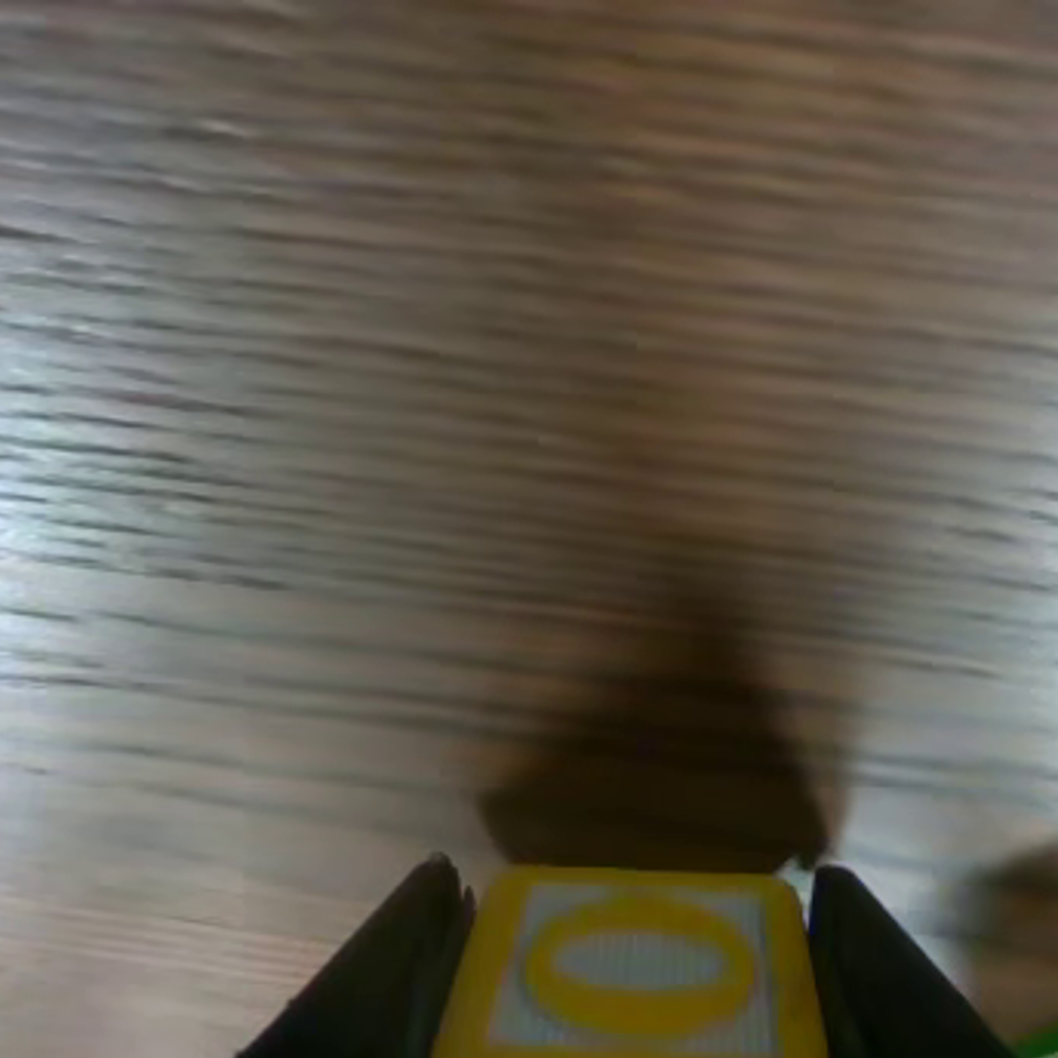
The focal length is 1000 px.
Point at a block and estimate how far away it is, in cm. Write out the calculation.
Location: (632, 985)
Edge pixels: (453, 987), (813, 987)
Size in pixels = 813 - 453 = 360 px
Real size: about 2.7 cm
Depth = focal length * real size / size in pixels = 1000 * 2.7 / 360 = 7.5 cm
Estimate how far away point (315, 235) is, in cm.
6.3
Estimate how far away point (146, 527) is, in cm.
7.8
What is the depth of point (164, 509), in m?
0.077
